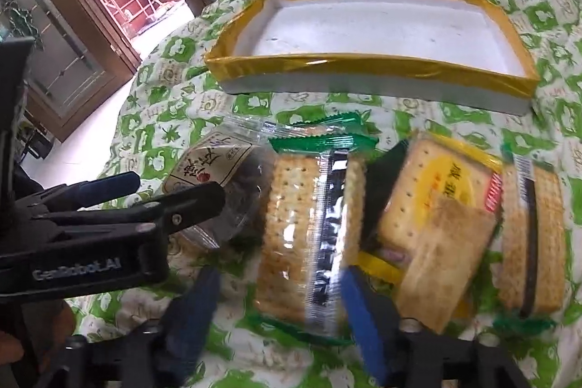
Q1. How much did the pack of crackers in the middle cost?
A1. The photo can't tell me its price.

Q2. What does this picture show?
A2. A gripper reaches over several packs of crackers lying on a green and white patterned cloth, with an open box behind them.

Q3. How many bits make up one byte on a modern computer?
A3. Eight bits.

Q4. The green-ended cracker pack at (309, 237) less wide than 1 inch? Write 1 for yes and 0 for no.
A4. 0

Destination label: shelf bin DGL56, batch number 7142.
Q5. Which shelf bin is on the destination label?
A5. Shelf bin DGL56.

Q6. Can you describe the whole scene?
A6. Several wrapped snack packs, most of them crackers, lie on a green and white patterned cloth, with a shallow open box with yellow edging behind them. A black gripper marked GenRobot.AI comes in from the left, and blurry blue-tipped fingers show at the bottom. A brown door and a pale floor can be seen in the upper left corner.

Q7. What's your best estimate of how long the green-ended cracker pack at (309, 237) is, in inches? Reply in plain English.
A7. Best guess, 3.6 inches.

